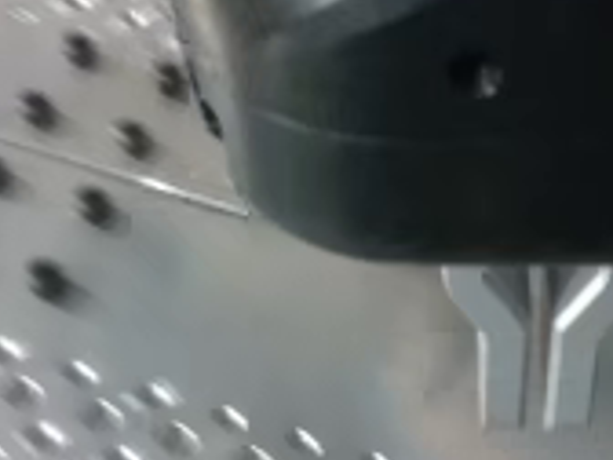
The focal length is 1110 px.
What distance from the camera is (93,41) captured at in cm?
38.0

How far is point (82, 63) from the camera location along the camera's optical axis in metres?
0.38

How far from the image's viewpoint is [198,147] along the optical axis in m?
0.35

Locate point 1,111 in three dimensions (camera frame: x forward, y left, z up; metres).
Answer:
(0.357, 0.091, 0.035)

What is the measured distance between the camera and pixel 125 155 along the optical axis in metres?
0.35

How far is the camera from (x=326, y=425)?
28.9cm

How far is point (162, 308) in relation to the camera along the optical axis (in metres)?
0.31

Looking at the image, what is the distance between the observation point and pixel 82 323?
0.997 feet

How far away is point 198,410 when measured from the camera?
0.29 meters

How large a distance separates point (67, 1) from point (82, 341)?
0.14 metres

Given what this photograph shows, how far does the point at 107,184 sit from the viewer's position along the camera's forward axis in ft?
1.11

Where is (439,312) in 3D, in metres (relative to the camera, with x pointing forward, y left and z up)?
(0.321, -0.039, -0.024)

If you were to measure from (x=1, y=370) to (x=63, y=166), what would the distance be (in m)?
0.08

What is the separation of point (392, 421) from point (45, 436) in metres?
0.09

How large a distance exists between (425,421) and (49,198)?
0.13 meters

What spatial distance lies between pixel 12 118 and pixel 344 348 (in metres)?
0.13

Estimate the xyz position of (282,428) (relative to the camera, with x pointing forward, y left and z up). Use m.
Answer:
(0.287, 0.006, -0.052)
